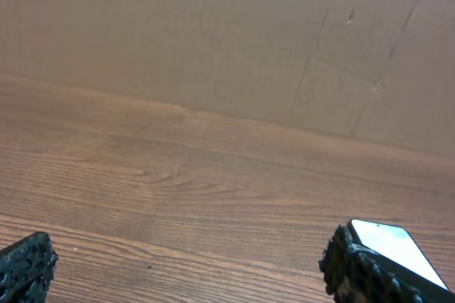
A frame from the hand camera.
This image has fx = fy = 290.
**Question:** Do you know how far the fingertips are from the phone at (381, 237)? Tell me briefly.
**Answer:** The phone at (381, 237) sits 34.1 cm from the gripper's fingertips.

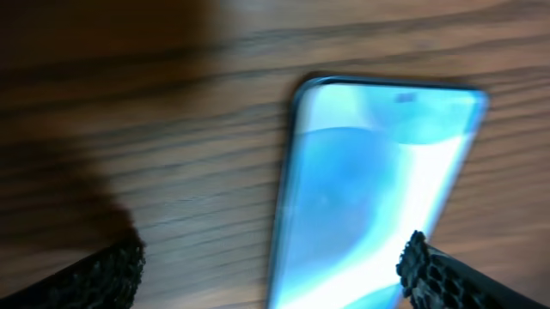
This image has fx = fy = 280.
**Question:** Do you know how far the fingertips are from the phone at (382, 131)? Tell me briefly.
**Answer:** The phone at (382, 131) sits 5.7 cm from the gripper's fingertips.

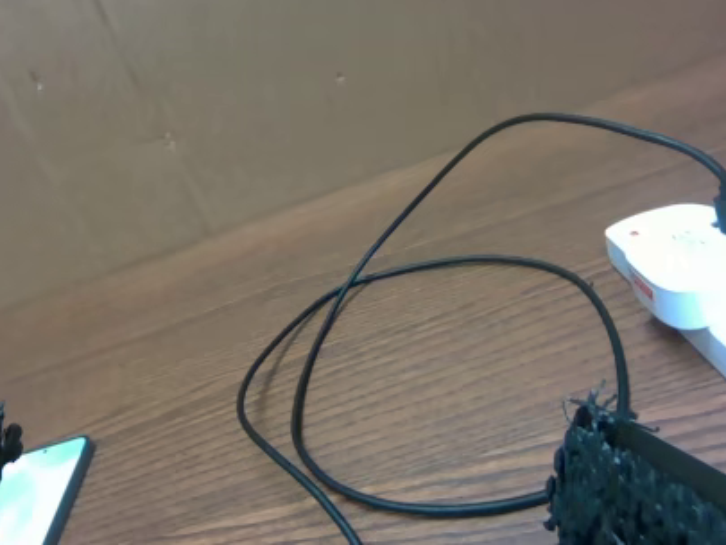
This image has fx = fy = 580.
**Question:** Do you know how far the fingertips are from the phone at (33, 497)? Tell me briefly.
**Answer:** The phone at (33, 497) sits 36.4 cm from the gripper's fingertips.

